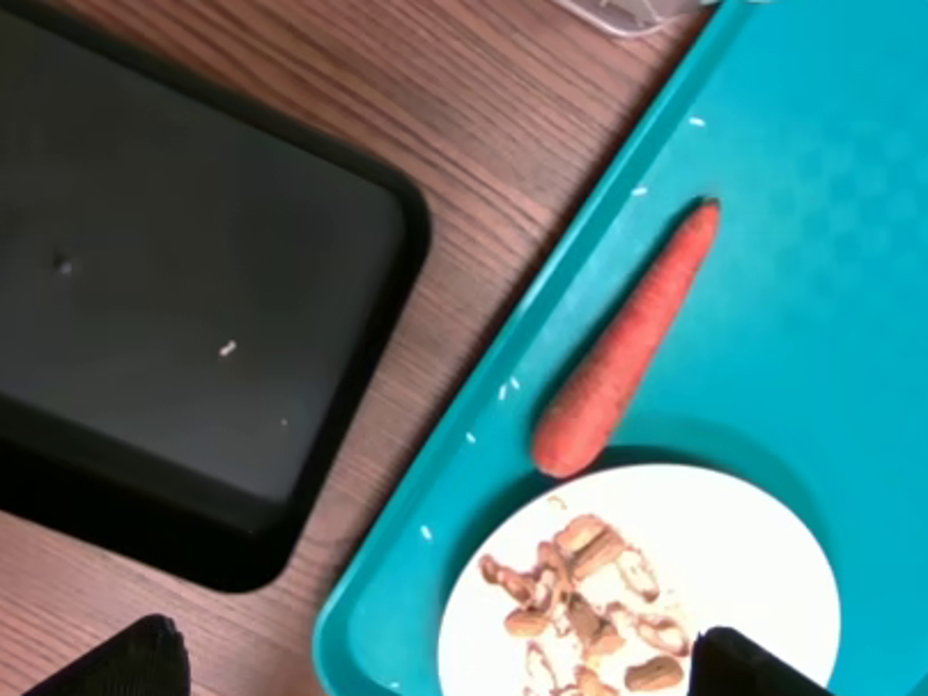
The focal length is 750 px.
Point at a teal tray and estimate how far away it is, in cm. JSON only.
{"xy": [915, 364], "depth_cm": 33.2}
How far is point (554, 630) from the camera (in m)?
0.351
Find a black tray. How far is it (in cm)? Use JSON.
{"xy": [63, 272], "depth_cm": 30.8}
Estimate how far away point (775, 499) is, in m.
0.330
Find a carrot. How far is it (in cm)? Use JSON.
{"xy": [584, 414], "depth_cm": 30.9}
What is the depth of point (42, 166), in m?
0.297
